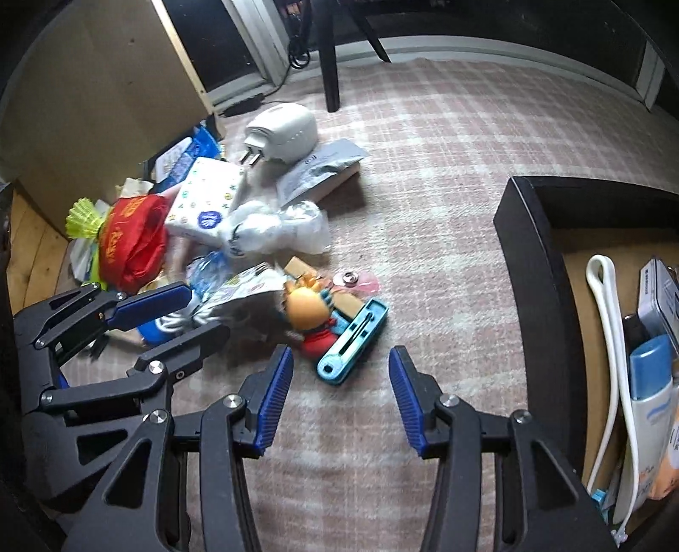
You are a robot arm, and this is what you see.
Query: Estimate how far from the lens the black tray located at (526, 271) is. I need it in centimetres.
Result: 12.1
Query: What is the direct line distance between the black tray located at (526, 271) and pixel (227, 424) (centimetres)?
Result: 15.8
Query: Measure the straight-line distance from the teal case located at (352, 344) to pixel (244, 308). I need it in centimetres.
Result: 7.9
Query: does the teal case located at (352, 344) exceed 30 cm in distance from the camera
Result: no
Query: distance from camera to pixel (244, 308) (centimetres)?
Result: 16.7
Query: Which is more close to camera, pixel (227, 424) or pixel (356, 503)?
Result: pixel (227, 424)
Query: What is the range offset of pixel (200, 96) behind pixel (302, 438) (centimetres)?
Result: 8.0
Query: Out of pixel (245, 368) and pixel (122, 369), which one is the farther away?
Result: pixel (122, 369)
